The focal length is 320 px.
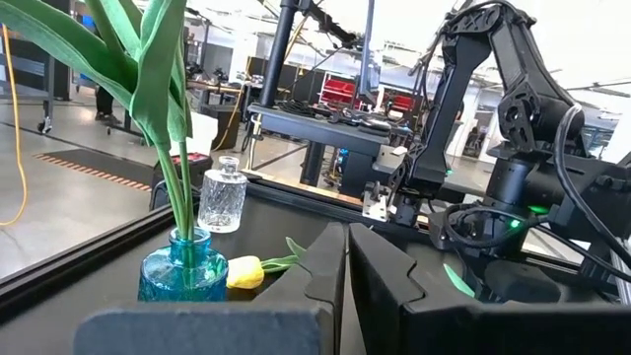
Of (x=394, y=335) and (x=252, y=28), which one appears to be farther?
(x=252, y=28)

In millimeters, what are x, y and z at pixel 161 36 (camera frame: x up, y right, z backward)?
(65, -71, -142)

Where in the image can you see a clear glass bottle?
(222, 197)

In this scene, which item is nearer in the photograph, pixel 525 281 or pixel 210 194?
pixel 525 281

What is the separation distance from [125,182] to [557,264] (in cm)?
299.3

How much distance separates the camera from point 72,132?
3.751 meters

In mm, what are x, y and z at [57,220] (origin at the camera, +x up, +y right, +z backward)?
(-247, -1605, -1939)

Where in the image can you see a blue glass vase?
(182, 276)

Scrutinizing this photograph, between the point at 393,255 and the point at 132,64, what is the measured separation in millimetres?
144

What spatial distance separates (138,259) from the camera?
360 millimetres

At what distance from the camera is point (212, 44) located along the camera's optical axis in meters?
4.865

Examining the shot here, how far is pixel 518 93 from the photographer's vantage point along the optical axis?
14.43 inches

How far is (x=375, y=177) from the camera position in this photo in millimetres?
1019

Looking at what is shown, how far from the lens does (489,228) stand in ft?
1.204

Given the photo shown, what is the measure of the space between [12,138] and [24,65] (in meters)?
0.890

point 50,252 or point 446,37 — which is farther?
point 50,252

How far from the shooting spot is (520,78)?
38.2cm

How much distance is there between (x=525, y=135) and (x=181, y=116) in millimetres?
347

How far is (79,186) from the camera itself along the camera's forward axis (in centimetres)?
245.2
